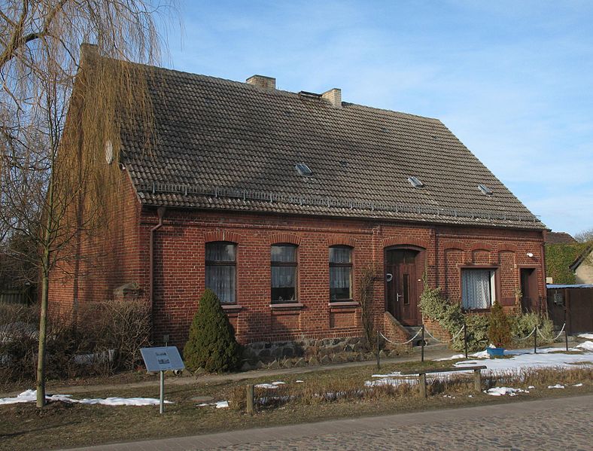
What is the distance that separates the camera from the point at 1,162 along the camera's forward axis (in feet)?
33.7

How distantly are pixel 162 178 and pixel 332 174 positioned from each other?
600 cm

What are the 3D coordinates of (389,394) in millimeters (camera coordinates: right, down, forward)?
(1679, 3046, 11438)

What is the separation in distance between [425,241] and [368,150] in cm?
404

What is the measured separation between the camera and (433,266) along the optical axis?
67.3 feet

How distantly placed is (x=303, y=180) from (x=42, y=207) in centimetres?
959

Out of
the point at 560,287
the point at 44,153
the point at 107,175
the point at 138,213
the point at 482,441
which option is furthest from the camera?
the point at 560,287

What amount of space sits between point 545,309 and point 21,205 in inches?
746

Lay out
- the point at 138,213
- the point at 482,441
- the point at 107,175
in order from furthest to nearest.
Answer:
1. the point at 138,213
2. the point at 107,175
3. the point at 482,441

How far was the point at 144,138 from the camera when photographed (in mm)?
16766

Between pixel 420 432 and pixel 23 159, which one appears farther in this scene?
pixel 23 159

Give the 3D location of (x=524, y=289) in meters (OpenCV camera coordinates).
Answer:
(8.41, 2.36, 23.31)

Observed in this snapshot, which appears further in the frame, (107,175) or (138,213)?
(138,213)

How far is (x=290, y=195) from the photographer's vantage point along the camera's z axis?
17891mm

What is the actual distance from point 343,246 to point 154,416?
1010 centimetres

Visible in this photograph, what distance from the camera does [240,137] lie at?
63.0 feet

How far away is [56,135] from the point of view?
10133 millimetres

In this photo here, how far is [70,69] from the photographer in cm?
1038

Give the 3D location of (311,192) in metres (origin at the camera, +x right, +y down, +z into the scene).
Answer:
(0.45, -0.97, 18.53)

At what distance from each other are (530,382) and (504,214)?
11026mm

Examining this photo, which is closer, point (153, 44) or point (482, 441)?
point (482, 441)

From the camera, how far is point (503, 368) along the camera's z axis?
46.5 feet

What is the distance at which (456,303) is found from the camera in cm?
2064
